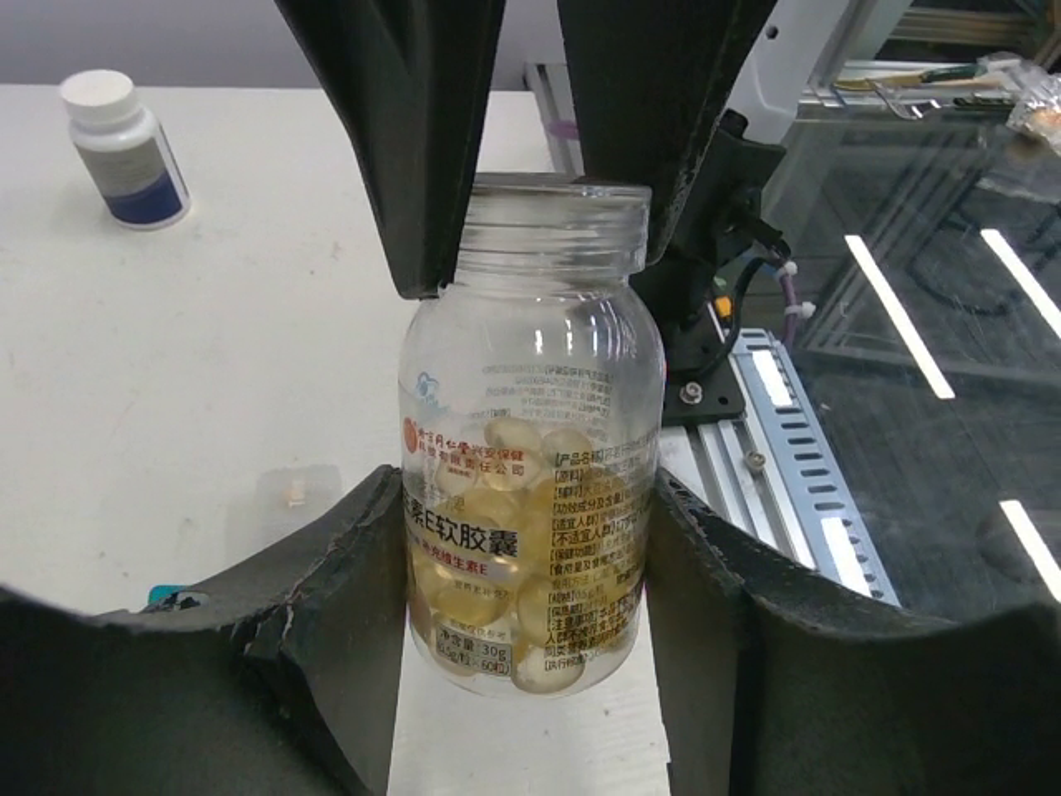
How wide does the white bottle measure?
0.050 m
